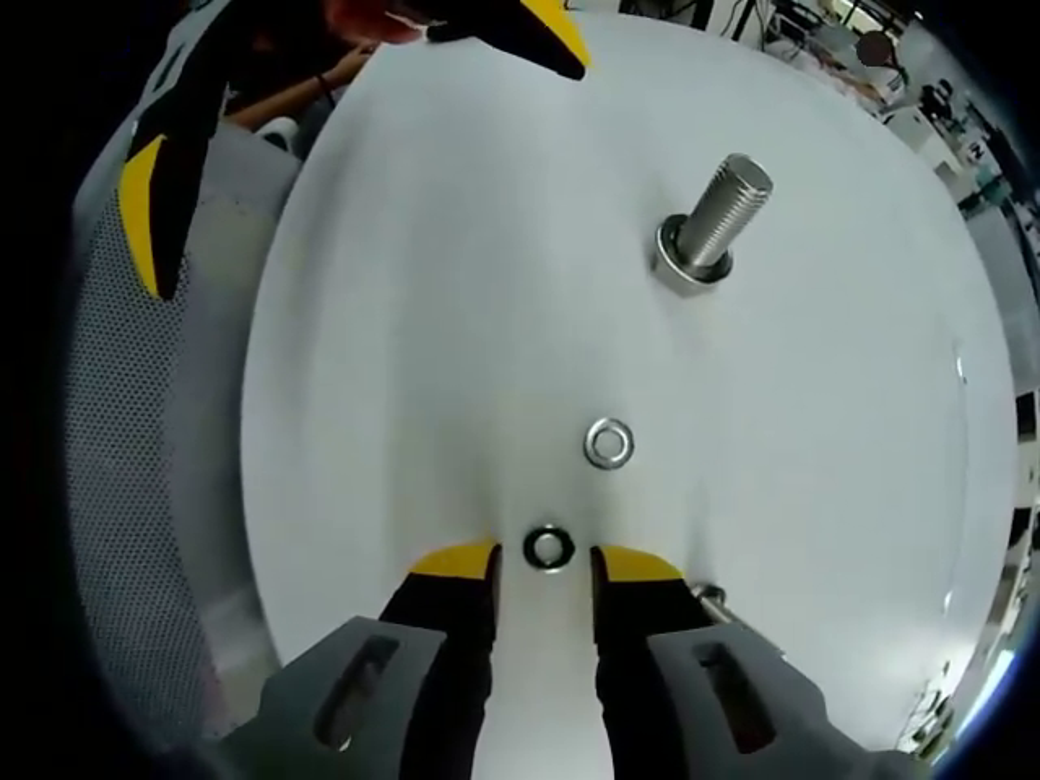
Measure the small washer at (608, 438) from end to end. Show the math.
True span ≈ 1.9 cm
Opposite edges: (608, 418), (608, 468)
Apparent span = 468 - 418 = 50 px
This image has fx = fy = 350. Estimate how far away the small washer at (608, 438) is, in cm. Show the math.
Distance = focal length · true span / apparent span = 350 · 1.9 / 50 = 13.3 cm
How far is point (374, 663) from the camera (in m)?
0.050
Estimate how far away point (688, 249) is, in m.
0.118
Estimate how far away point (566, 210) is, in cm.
14.6
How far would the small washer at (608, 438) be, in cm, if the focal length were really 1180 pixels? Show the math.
Distance = focal length · true span / apparent span = 1180 · 1.9 / 50 = 44.8 cm
